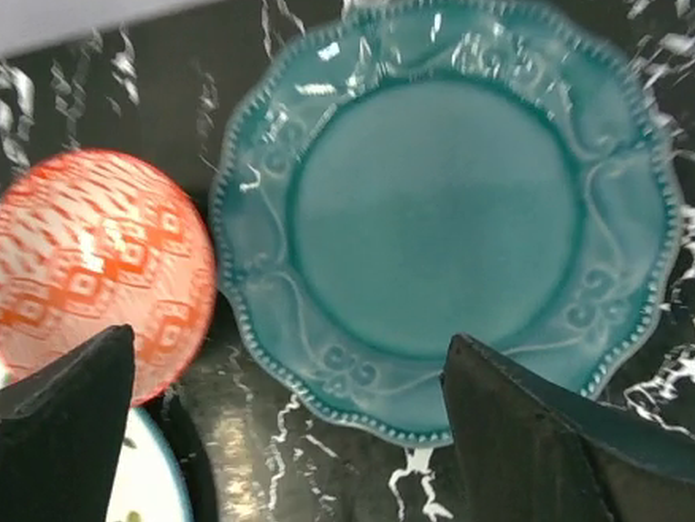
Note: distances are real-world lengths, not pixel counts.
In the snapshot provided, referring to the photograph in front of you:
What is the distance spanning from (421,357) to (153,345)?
13.0 cm

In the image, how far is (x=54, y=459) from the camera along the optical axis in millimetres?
97

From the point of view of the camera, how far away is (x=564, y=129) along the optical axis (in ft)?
0.942

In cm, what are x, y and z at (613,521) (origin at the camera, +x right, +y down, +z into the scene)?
(3.0, 3.0, 7.3)

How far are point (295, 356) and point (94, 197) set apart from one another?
12.2cm

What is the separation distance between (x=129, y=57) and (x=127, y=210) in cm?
9.5

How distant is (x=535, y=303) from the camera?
290 mm

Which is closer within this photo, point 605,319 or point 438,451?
point 605,319

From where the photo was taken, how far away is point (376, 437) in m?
0.306

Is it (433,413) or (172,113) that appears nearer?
(433,413)

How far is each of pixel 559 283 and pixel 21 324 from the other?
251mm

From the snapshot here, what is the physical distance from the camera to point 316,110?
11.78 inches

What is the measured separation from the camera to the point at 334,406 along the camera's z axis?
28.4 cm

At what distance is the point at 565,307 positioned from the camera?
0.284 meters

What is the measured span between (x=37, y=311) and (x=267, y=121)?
146 mm

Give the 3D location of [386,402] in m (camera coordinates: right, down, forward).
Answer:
(0.017, 0.065, 0.287)

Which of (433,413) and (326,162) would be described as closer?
(433,413)

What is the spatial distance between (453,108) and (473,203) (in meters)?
0.046

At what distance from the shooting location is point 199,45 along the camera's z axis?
324 millimetres

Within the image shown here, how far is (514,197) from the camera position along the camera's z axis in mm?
294

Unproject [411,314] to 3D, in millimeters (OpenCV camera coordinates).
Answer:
(30, 25, 297)

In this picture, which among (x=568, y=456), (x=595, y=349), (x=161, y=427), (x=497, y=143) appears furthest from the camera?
(x=161, y=427)

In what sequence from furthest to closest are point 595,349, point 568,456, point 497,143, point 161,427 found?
point 161,427
point 497,143
point 595,349
point 568,456
